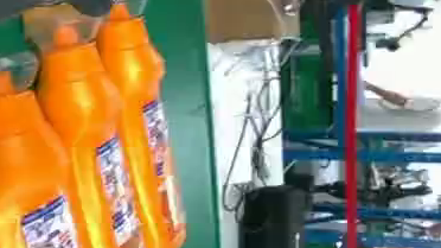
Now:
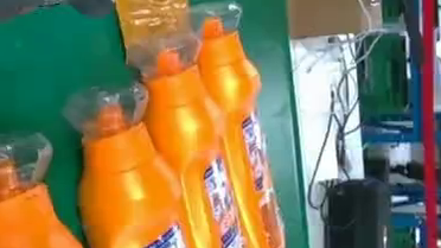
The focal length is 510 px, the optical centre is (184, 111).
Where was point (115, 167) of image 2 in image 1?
out of view
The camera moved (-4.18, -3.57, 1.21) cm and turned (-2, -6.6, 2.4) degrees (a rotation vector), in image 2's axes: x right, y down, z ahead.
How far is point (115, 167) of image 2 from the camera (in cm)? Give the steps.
In image 1: out of view, so can't triangulate
Estimated depth ≈ 38.1 cm
